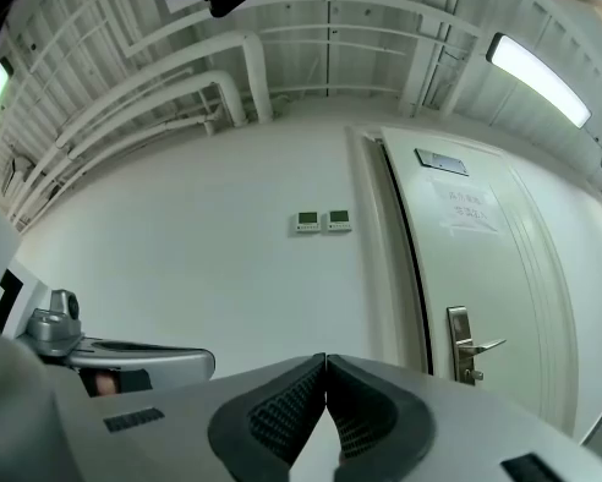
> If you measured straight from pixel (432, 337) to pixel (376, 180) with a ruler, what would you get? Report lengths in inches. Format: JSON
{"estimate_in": 25.4}
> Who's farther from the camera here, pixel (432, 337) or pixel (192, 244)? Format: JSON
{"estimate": "pixel (192, 244)"}
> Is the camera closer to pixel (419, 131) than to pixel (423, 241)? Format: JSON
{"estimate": false}
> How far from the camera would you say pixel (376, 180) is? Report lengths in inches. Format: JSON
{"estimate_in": 29.5}
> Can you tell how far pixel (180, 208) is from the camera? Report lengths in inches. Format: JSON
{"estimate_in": 31.8}
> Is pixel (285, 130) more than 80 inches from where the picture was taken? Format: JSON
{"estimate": false}
